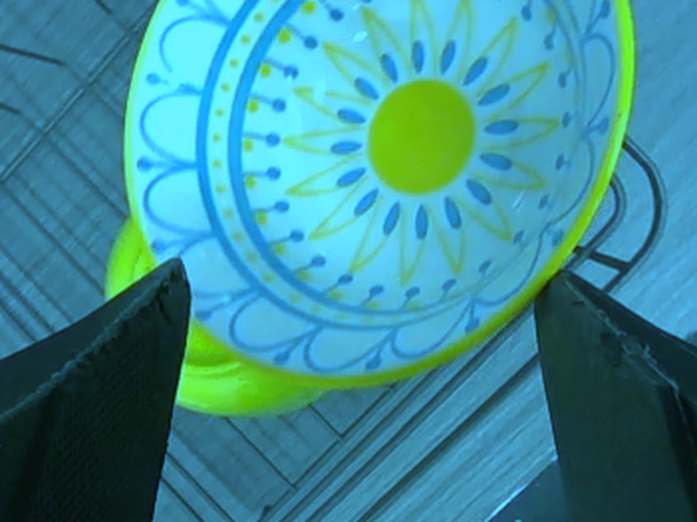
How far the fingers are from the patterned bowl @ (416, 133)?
~0.066 m.
